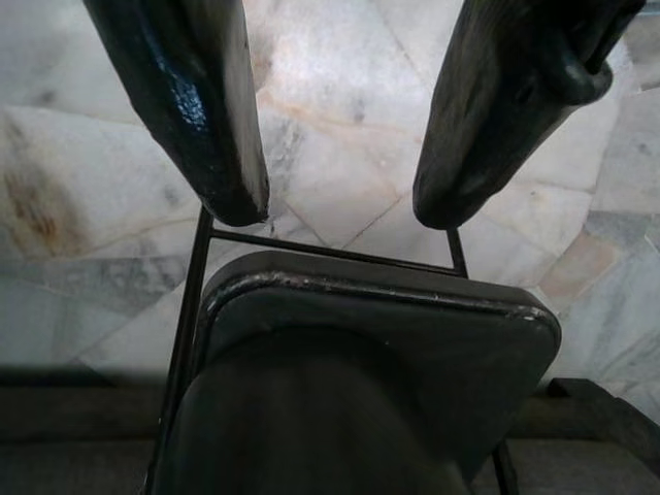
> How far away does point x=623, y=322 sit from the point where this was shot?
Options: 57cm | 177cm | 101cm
101cm
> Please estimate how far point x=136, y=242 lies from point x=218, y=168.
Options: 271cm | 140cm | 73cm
73cm
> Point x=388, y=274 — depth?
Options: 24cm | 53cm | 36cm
36cm
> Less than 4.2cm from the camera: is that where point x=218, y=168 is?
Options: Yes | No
No
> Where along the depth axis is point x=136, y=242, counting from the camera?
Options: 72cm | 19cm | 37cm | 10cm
72cm
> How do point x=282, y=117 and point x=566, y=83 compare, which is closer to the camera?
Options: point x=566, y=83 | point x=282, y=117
point x=566, y=83
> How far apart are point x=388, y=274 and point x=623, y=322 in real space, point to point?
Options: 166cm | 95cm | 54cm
95cm
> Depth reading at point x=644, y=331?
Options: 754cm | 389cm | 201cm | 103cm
103cm
